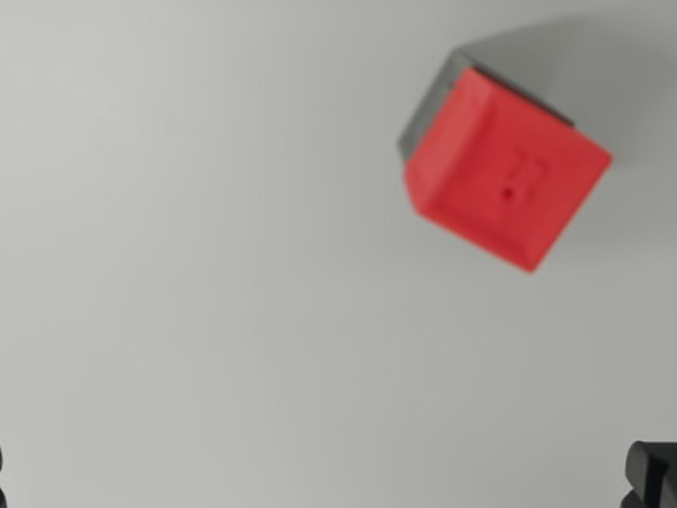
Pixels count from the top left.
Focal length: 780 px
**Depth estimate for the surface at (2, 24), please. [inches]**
Roughly 14.8 in.

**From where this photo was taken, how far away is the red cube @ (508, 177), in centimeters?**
About 29.9 cm from the camera.

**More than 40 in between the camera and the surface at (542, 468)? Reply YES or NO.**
NO

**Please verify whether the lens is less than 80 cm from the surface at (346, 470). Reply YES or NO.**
YES

